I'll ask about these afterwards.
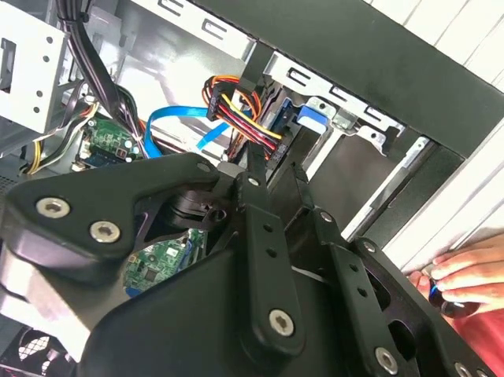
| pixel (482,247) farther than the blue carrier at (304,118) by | 0.232 metres. |
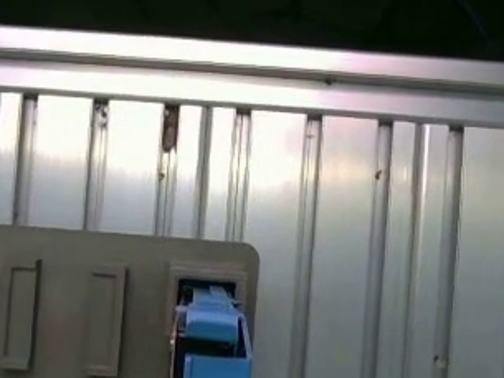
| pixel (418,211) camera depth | 0.375 metres. |
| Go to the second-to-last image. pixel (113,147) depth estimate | 0.343 metres. |
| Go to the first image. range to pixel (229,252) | 0.088 metres. |
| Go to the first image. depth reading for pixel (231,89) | 0.187 metres. |
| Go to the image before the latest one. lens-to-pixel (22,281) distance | 0.069 metres. |
